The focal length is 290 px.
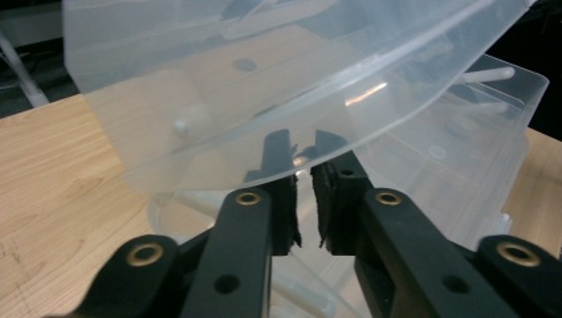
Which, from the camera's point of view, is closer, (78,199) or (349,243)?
(349,243)

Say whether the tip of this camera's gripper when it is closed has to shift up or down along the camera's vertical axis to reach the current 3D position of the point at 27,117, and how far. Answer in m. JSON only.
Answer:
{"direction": "up", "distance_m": 0.064}

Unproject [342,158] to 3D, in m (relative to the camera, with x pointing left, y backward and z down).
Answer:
(-0.020, -0.092, 0.000)

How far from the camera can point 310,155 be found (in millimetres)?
91

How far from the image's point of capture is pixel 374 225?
0.230 feet

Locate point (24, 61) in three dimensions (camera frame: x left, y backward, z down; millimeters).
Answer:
(1449, -1614, -552)

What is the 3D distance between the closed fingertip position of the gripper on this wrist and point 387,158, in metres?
0.298

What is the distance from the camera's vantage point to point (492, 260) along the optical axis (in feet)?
0.187

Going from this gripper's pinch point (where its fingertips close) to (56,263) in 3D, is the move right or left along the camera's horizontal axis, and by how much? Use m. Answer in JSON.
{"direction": "left", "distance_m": 0.212}

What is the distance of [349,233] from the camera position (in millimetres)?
87

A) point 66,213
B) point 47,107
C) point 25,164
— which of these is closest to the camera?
point 66,213

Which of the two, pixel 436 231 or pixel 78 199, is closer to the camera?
pixel 436 231

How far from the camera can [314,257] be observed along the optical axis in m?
0.282

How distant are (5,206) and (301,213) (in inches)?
11.96

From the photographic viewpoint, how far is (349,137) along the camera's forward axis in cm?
9.3

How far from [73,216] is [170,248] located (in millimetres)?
299

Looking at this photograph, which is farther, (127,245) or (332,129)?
(332,129)

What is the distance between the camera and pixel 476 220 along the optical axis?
33.6cm

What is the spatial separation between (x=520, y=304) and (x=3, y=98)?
194.2 cm

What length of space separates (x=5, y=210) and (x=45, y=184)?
39 mm

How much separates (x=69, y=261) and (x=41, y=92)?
1585 millimetres

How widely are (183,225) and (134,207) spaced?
0.058 meters

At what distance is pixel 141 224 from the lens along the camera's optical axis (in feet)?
0.952

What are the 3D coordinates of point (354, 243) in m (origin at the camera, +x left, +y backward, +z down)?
(-0.022, -0.088, 0.026)

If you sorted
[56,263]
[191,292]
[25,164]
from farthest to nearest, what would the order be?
[25,164] → [56,263] → [191,292]

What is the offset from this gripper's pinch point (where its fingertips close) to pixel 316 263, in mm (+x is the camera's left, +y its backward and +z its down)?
(-24, -164, 93)

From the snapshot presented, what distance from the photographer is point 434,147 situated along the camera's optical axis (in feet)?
1.342
